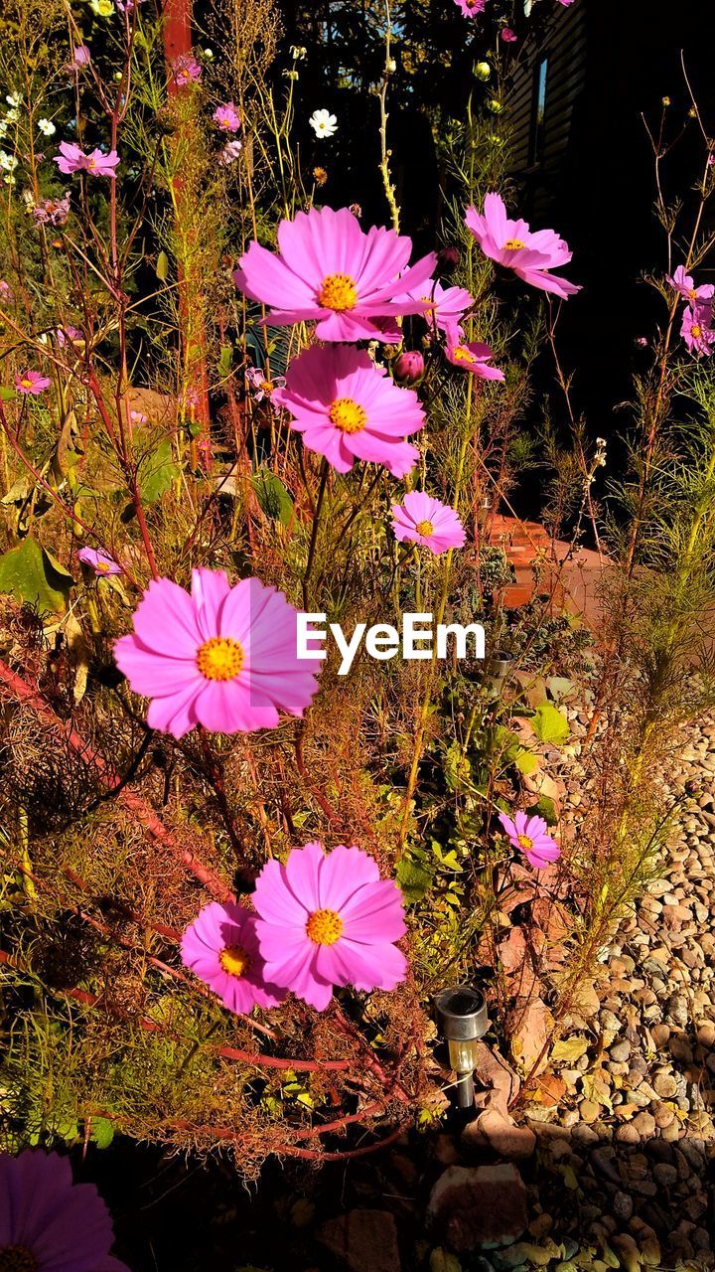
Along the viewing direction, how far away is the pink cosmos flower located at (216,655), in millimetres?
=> Maybe 411 mm.
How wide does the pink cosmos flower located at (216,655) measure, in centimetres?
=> 8.6 cm
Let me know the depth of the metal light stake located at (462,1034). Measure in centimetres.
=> About 85.0 cm.
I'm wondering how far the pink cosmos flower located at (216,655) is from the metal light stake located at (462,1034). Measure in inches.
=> 22.9 in or so.
